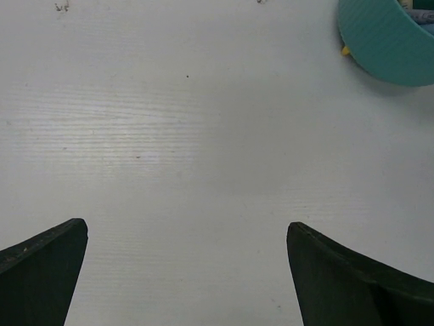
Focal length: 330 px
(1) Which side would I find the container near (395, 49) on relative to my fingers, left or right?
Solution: right
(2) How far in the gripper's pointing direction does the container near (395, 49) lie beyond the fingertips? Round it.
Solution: about 18 cm
